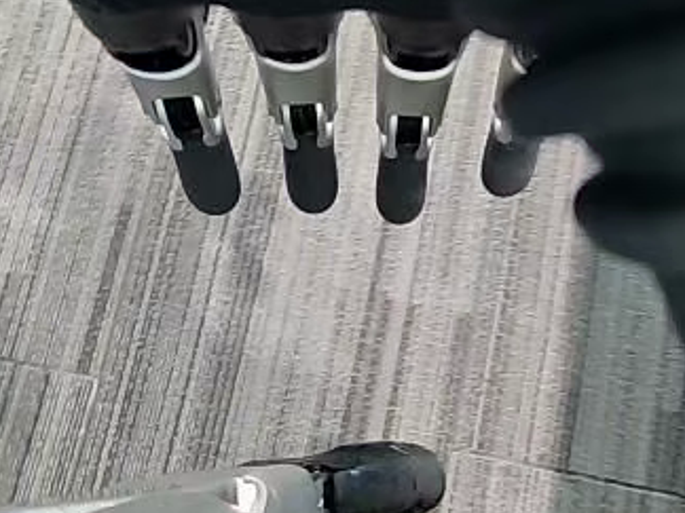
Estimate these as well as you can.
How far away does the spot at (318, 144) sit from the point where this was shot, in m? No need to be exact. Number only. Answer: 0.18
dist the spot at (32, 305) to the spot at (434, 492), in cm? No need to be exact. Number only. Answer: 37
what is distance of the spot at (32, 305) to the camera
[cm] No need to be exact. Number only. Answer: 55
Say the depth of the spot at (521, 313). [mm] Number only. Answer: 546
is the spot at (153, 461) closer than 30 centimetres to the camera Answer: no
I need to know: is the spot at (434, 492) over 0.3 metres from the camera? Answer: yes
